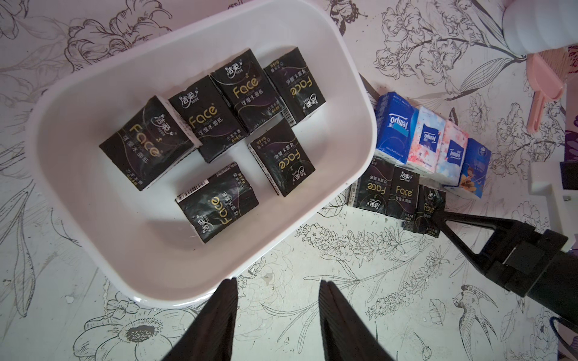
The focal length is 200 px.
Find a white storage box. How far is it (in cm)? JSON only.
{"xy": [131, 227], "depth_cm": 17.4}
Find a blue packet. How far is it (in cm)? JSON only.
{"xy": [396, 114], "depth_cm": 24.9}
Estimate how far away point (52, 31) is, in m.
0.17
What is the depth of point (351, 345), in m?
0.06
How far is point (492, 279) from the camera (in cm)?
21.5
